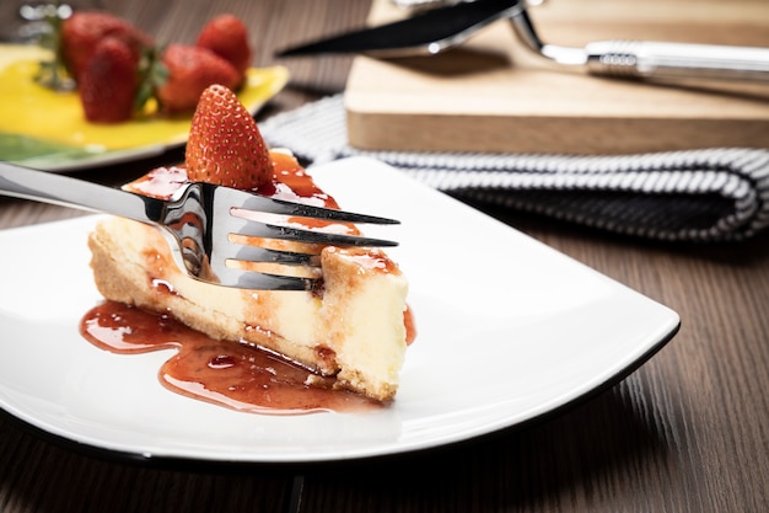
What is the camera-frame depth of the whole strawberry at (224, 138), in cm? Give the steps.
Edge pixels: (227, 88), (227, 187)
True size across the line of sight ≈ 3.2 cm
Size in the image = 187 − 88 = 99 px
Focal length ≈ 1740 px
Distance = focal length × true size / size in the image = 1740 × 3.2 / 99 = 56.2 cm
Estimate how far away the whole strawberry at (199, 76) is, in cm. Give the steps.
Edge pixels: (159, 87), (237, 86)
True size across the line of sight ≈ 3.4 cm
Size in the image = √((237 − 159)² + (87 − 86)²) = 78 px
Distance = focal length × true size / size in the image = 1740 × 3.4 / 78 = 75.8 cm
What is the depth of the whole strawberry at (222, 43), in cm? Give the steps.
Edge pixels: (205, 25), (250, 63)
True size across the line of sight ≈ 2.7 cm
Size in the image = √((250 − 205)² + (63 − 25)²) = 59 px
Distance = focal length × true size / size in the image = 1740 × 2.7 / 59 = 79.6 cm
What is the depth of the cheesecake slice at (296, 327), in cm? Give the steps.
Edge pixels: (102, 219), (411, 342)
True size across the line of sight ≈ 10.8 cm
Size in the image = √((411 − 102)² + (342 − 219)²) = 333 px
Distance = focal length × true size / size in the image = 1740 × 10.8 / 333 = 56.4 cm
